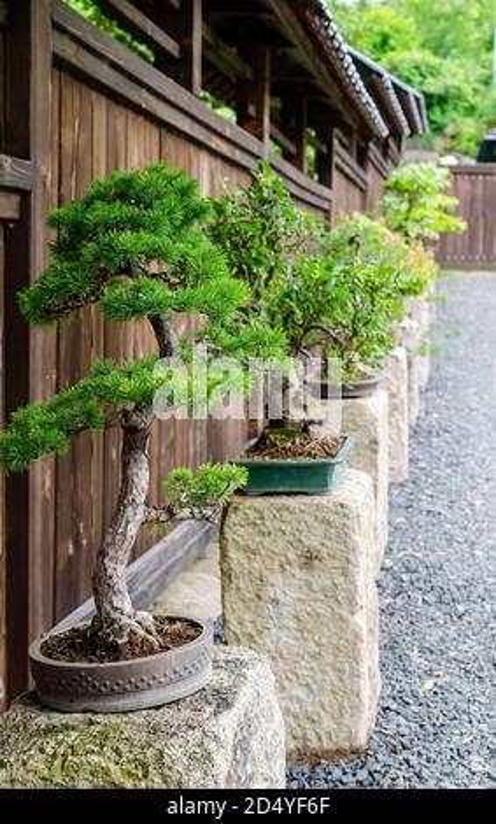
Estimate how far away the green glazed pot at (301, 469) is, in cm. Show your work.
Edge pixels: (235, 463), (354, 439)
Real size ≈ 37.1 cm
Size in pixels = √((354 - 235)² + (463 - 439)²) = 121 px
Focal length ≈ 1100 px
Distance from the camera = focal length · real size / size in pixels = 1100 · 37.1 / 121 = 337.3 cm
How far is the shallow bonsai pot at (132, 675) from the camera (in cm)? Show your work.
Edge pixels: (31, 675), (212, 660)
Real size ≈ 34.1 cm
Size in pixels = √((212 - 31)² + (675 - 660)²) = 182 px
Distance from the camera = focal length · real size / size in pixels = 1100 · 34.1 / 182 = 206.1 cm
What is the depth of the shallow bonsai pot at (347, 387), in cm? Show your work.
Edge pixels: (320, 393), (378, 384)
Real size ≈ 30.0 cm
Size in pixels = √((378 - 320)² + (393 - 384)²) = 59 px
Distance from the camera = focal length · real size / size in pixels = 1100 · 30.0 / 59 = 559.3 cm
